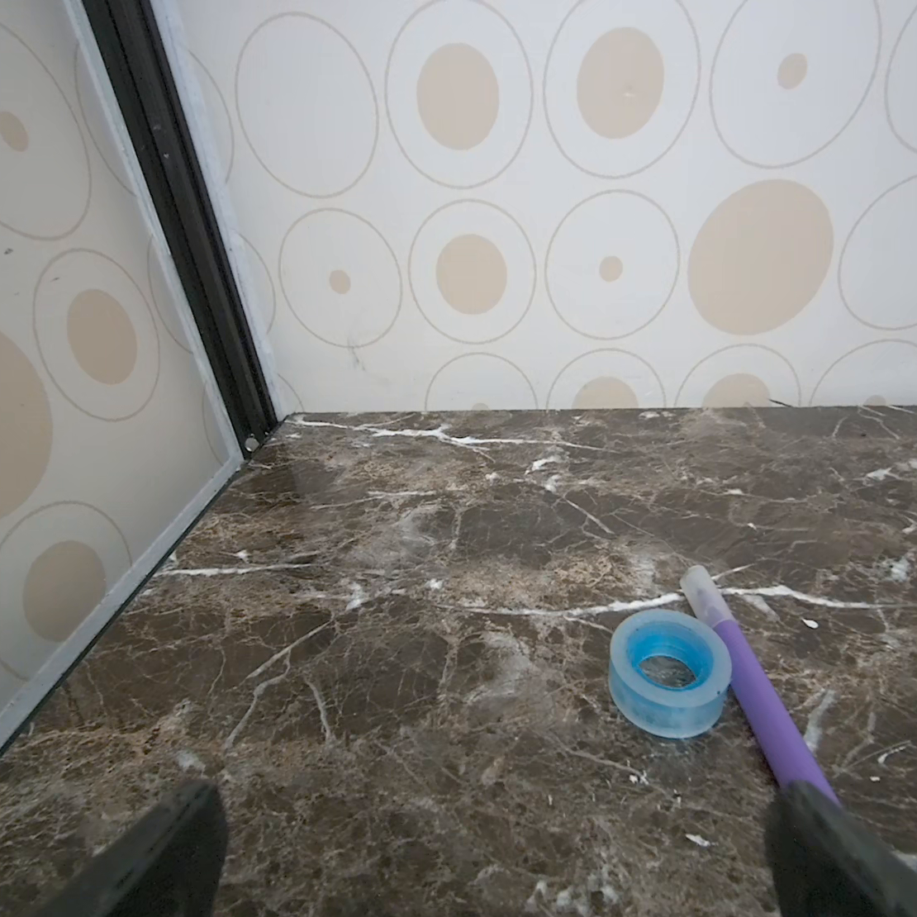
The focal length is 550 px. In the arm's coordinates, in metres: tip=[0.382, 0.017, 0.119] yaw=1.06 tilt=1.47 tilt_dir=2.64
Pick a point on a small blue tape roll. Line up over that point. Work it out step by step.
Small blue tape roll: pixel (670, 679)
Going straight down, the gripper lands: below the image
Offset right in the image ≈ 0.072 m
Offset up in the image ≈ 0.109 m
Image right, in the arm's axes = (cos(yaw), sin(yaw)) = (cos(1.06), sin(1.06)) = (0.489, 0.872)
Image up, in the arm's axes = (-sin(yaw), cos(yaw)) = (-0.872, 0.489)
Move = offset right × image right + offset up × image up = 0.072 × (0.489, 0.872) + 0.109 × (-0.872, 0.489) = (-0.060, 0.116) m
Goal = tip + move = (0.382, 0.017) + (-0.060, 0.116) = (0.322, 0.133) m
Length of the move = √((-0.060)² + 0.116²) = 0.131 m
Already lined up (within 0.02 m)? 0.131 ≥ 0.02, so no
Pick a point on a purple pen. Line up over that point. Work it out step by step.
Purple pen: pixel (761, 696)
Going straight down, the gripper lands: below the image
Offset right in the image ≈ 0.102 m
Offset up in the image ≈ 0.093 m
Image right, in the arm's axes = (cos(yaw), sin(yaw)) = (cos(1.06), sin(1.06)) = (0.489, 0.872)
Image up, in the arm's axes = (-sin(yaw), cos(yaw)) = (-0.872, 0.489)
Move = offset right × image right + offset up × image up = 0.102 × (0.489, 0.872) + 0.093 × (-0.872, 0.489) = (-0.031, 0.134) m
Goal = tip + move = (0.382, 0.017) + (-0.031, 0.134) = (0.351, 0.151) m
Length of the move = √((-0.031)² + 0.134²) = 0.138 m
Already lined up (within 0.02 m)? 0.138 ≥ 0.02, so no
